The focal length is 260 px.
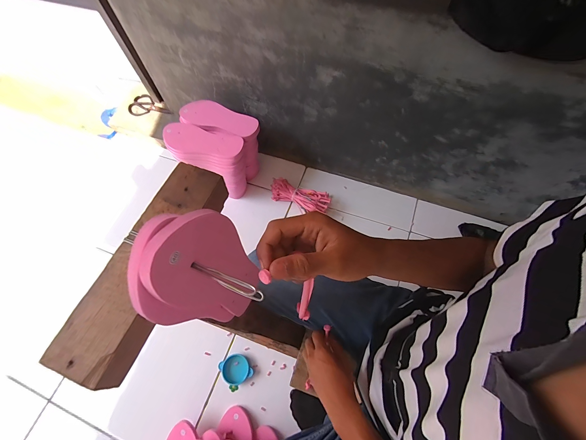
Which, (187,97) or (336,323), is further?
(187,97)

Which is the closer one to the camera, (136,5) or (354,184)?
(136,5)

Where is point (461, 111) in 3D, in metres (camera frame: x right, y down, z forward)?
(0.373, -0.240, 0.583)

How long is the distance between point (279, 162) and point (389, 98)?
0.441 meters

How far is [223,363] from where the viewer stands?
69.2 cm

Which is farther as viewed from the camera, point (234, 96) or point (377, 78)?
point (234, 96)

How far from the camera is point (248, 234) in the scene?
2.813ft

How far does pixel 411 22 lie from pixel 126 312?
60.8 cm

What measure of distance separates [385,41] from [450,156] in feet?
1.141

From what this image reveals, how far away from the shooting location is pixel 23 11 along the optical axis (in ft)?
4.761

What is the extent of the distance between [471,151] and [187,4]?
76.6 centimetres

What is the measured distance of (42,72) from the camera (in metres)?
1.397

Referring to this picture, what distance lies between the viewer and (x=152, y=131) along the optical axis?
0.979 meters

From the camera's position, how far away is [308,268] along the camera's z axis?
9.02 inches

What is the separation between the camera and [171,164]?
99.2cm

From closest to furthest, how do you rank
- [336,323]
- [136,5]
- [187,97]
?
[336,323] → [136,5] → [187,97]

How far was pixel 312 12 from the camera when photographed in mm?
520

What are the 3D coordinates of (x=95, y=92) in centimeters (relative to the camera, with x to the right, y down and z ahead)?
(-92.6, -59.8, 123.7)

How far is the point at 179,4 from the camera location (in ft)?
2.002

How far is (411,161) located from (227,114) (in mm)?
553

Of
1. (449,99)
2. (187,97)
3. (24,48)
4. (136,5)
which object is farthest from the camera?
(24,48)

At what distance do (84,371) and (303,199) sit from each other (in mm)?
688

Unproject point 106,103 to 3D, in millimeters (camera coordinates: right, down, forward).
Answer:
(-874, -547, 1232)
